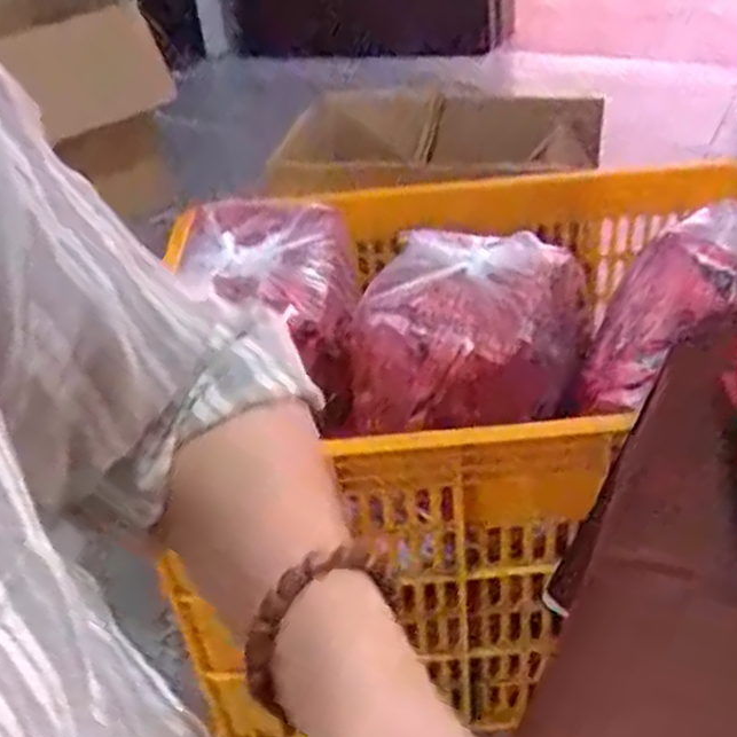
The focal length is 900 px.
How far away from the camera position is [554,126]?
4.254ft

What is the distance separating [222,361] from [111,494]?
0.062 meters

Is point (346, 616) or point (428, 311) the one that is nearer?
point (346, 616)

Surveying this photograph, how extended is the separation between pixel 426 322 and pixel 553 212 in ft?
1.347

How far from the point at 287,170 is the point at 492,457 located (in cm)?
62.2

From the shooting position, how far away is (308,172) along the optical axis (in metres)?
1.181

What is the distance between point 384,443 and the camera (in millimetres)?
718

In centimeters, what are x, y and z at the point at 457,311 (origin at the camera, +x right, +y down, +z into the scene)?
(7.5, -4.8, 75.6)

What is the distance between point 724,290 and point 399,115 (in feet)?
2.635

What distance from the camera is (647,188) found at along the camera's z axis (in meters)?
1.038

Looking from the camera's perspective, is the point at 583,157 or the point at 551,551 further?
the point at 583,157

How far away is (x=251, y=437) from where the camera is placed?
31.9 cm

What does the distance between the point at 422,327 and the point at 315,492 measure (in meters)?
0.462

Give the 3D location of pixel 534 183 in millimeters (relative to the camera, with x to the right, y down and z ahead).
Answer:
(198, -218, 1079)

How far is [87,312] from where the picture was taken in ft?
0.828

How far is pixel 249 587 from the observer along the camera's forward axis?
0.306 m

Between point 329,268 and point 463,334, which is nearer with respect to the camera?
point 463,334

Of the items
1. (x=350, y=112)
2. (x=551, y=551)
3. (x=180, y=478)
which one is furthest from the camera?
(x=350, y=112)

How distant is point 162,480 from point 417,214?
2.893 ft

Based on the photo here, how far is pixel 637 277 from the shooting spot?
2.474 ft

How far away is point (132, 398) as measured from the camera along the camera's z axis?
288 millimetres

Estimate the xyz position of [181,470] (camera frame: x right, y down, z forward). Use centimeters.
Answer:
(-6.7, 3.7, 32.7)

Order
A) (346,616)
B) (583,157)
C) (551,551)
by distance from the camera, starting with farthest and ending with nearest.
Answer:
1. (583,157)
2. (551,551)
3. (346,616)
